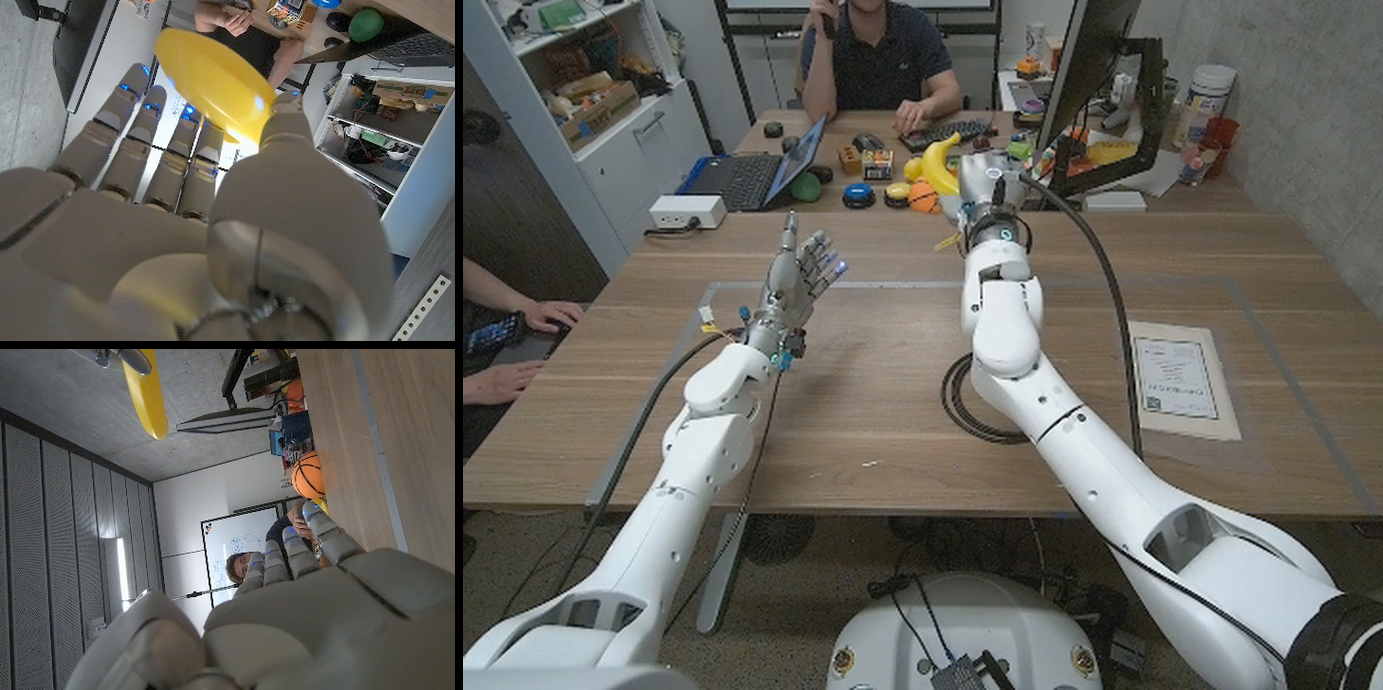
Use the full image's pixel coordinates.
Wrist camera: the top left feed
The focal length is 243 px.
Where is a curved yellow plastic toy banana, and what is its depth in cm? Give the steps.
Pixel: (214, 85)
Opposite edges: (192, 105), (242, 57)
Size in the image = sqrt((242 - 192)**2 + (105 - 57)**2) = 69 px
Actual size ~ 3.6 cm
Distance = focal length * actual size / size in the image = 243 * 3.6 / 69 = 12.7 cm
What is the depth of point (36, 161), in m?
1.777
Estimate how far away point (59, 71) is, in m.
0.692
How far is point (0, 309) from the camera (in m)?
0.045
